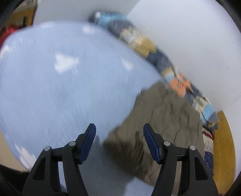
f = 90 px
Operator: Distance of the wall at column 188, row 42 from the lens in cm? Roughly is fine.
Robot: 66 cm
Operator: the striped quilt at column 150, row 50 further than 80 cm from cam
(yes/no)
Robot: no
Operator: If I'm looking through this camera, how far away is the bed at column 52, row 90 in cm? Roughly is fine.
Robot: 20 cm
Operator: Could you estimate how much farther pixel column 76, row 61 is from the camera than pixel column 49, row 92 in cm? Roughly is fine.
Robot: 10 cm
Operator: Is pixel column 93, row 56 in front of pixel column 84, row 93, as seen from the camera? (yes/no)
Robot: no
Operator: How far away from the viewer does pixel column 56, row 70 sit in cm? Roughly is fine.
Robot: 23 cm
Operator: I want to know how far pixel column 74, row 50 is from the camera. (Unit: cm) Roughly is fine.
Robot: 31 cm
